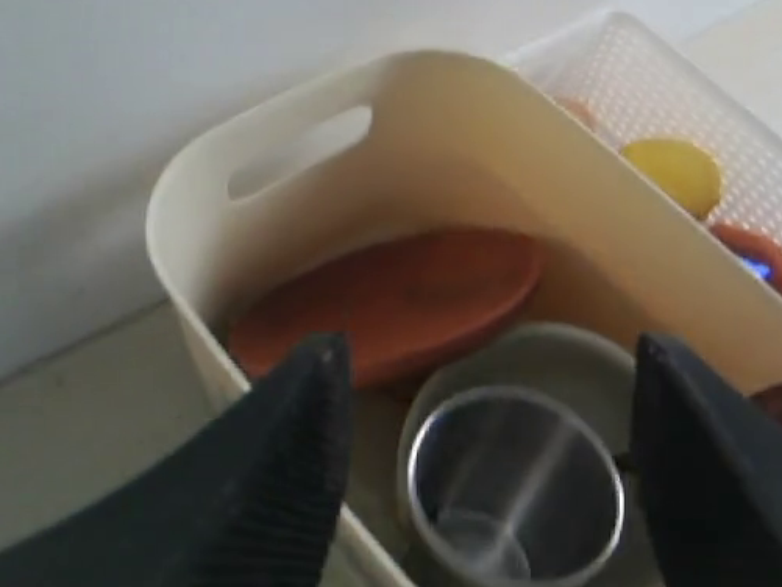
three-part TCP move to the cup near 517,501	1.0cm to the right, then 17.0cm down, then 16.0cm forward
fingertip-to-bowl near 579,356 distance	23.0cm
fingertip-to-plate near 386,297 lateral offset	5.1cm to the left
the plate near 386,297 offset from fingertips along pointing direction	21.7cm
